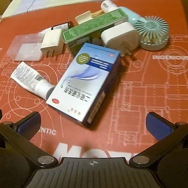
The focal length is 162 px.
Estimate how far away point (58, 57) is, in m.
0.317
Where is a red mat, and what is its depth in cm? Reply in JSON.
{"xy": [180, 94], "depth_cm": 21.8}
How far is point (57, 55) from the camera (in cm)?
32.1
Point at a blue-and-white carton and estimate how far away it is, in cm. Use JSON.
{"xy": [86, 81], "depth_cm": 22.3}
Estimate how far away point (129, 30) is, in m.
0.243
